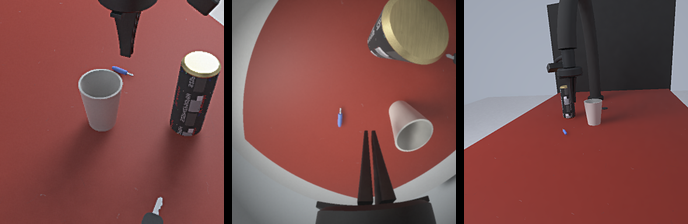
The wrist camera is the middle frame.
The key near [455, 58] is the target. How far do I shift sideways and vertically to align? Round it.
right: 20 cm, up: 12 cm
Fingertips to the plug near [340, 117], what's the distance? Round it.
about 10 cm
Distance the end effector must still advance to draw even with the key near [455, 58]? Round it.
about 9 cm
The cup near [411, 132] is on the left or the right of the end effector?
right
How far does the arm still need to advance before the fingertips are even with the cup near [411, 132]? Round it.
about 4 cm
